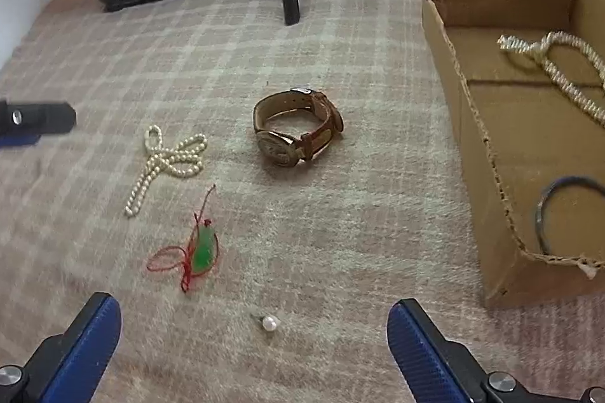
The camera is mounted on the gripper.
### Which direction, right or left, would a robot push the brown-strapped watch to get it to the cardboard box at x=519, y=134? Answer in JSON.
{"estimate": "right"}

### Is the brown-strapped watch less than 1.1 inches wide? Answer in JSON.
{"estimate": false}

